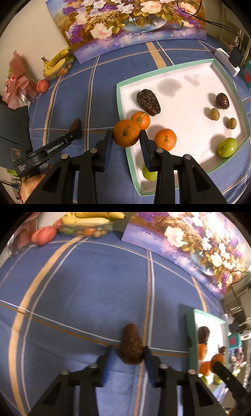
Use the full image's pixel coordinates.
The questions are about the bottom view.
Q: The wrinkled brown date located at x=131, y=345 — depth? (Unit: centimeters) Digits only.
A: 11.3
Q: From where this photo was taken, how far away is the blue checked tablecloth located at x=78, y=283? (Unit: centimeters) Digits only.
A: 13.9
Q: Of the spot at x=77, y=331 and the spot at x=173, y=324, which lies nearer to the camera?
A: spot at x=77, y=331
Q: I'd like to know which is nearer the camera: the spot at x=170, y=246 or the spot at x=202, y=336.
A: spot at x=202, y=336
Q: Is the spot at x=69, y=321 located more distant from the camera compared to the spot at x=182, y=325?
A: Nope
